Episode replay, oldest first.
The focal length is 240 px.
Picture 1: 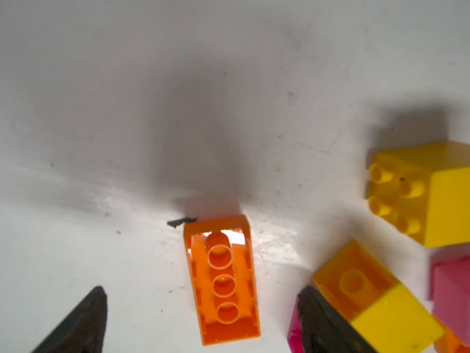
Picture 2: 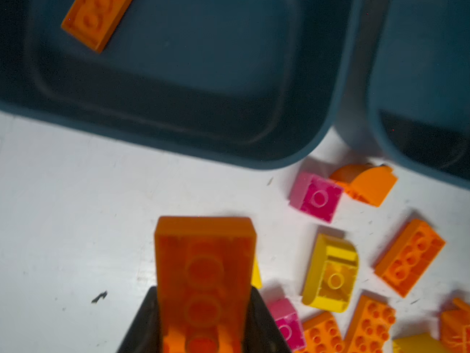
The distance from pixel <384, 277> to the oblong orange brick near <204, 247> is twenty-four centimetres.
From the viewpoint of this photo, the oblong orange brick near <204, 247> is eight centimetres away.
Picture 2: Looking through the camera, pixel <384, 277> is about twenty-six centimetres away.
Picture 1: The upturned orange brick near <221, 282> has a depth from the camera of thirteen centimetres.
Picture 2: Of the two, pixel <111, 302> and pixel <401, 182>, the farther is pixel <401, 182>.
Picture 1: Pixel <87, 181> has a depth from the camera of eleven centimetres.
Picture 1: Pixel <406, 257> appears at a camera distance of sixteen centimetres.
